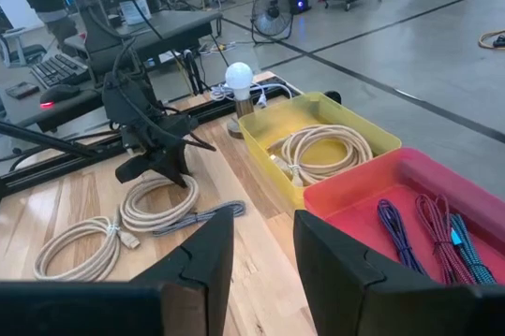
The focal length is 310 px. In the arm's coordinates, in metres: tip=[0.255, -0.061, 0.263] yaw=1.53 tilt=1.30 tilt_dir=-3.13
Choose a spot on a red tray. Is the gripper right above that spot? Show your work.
Red tray: pixel (402, 175)
Spot straight below the gripper: below the image
Offset right in the image ≈ 0.195 m
Offset up in the image ≈ 0.292 m
Image right, in the arm's axes = (cos(yaw), sin(yaw)) = (cos(1.53), sin(1.53)) = (0.041, 0.999)
Image up, in the arm's axes = (-sin(yaw), cos(yaw)) = (-0.999, 0.041)
Move = offset right * image right + offset up * image up = 0.195 * (0.041, 0.999) + 0.292 * (-0.999, 0.041) = (-0.284, 0.207) m
New position = tip + move = (0.255, -0.061) + (-0.284, 0.207) = (-0.029, 0.146) m
Length of the move = sqrt((-0.284)^2 + 0.207^2) = 0.351 m
Lined up (within 0.02 m)? 0.351 >= 0.02, so no
